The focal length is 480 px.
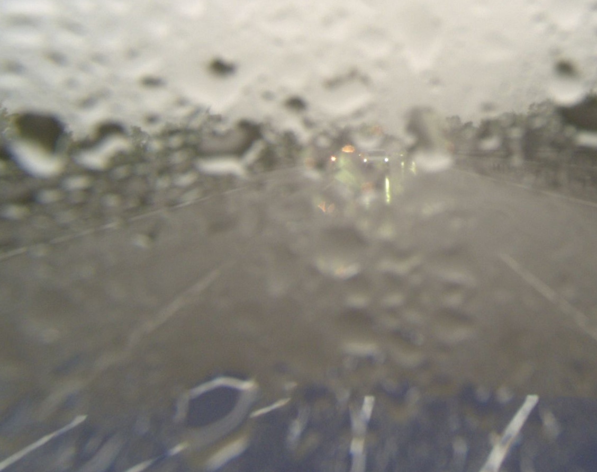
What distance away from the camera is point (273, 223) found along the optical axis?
37.7 ft

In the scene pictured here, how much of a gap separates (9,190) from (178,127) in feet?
135

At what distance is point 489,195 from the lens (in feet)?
44.1

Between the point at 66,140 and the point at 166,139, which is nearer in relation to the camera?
the point at 66,140

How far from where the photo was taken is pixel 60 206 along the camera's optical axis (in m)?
16.1

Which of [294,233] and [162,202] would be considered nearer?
[294,233]

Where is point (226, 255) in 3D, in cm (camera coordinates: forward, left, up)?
(823, 108, -26)

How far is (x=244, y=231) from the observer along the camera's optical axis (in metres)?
10.3

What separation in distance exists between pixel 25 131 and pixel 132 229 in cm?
1627

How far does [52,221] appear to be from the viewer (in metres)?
14.0

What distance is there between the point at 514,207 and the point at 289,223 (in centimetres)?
571

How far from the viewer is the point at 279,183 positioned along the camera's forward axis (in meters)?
24.6

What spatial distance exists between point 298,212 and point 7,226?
720cm

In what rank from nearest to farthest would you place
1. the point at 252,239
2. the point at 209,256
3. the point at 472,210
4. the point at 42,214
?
1. the point at 209,256
2. the point at 252,239
3. the point at 472,210
4. the point at 42,214

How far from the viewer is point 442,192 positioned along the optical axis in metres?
12.6

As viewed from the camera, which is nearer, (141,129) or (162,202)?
(162,202)

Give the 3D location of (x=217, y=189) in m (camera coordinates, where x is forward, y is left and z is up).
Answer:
(23.16, 3.56, 2.29)

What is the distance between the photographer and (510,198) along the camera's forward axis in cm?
1165

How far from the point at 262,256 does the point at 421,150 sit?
230 inches

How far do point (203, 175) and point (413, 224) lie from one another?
2019 cm

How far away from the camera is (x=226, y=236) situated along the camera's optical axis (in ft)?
33.2

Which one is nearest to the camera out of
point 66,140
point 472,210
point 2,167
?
point 472,210

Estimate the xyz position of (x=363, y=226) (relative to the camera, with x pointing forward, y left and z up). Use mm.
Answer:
(9890, -1403, 214)
